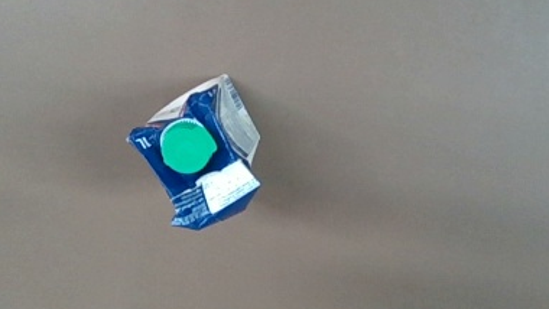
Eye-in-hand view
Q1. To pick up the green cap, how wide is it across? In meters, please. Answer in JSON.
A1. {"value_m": 0.034}

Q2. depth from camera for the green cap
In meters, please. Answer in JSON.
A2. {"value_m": 0.343}

